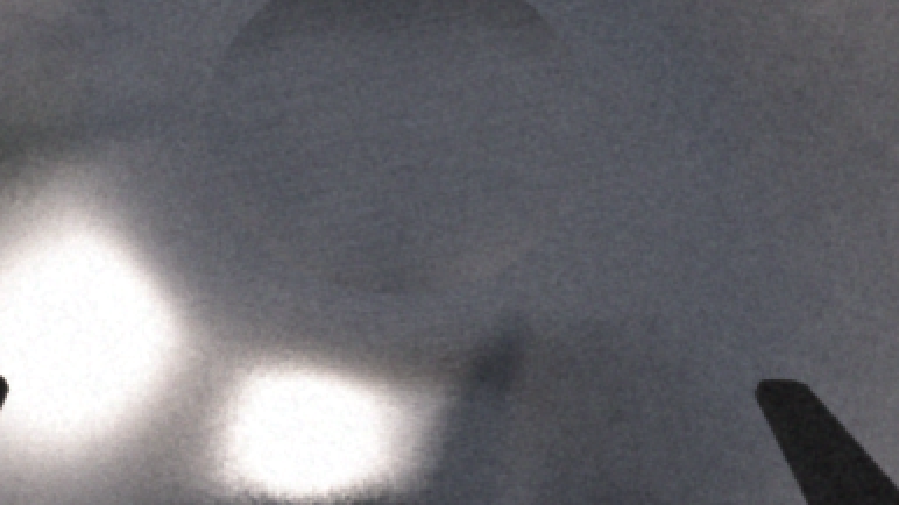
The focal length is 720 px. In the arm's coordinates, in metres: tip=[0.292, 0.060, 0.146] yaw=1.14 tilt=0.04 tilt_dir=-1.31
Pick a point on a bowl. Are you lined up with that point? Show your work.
Bowl: at (380, 150)
Where the gripper would land: (388, 147)
Offset right in the image ≈ -0.001 m
Offset up in the image ≈ 0.000 m
Image right, in the arm's axes = (cos(yaw), sin(yaw)) = (cos(1.14), sin(1.14)) = (0.418, 0.909)
Image up, in the arm's axes = (-sin(yaw), cos(yaw)) = (-0.909, 0.418)
Move = offset right × image right + offset up × image up = -0.001 × (0.418, 0.909) + 0.000 × (-0.909, 0.418) = (0.000, -0.001) m
Target = tip + move = (0.292, 0.060) + (0.000, -0.001) = (0.292, 0.059) m
Distance to move = √(0.000² + (-0.001)²) = 0.001 m
Lined up (within 0.02 m)? 0.001 < 0.02, so yes
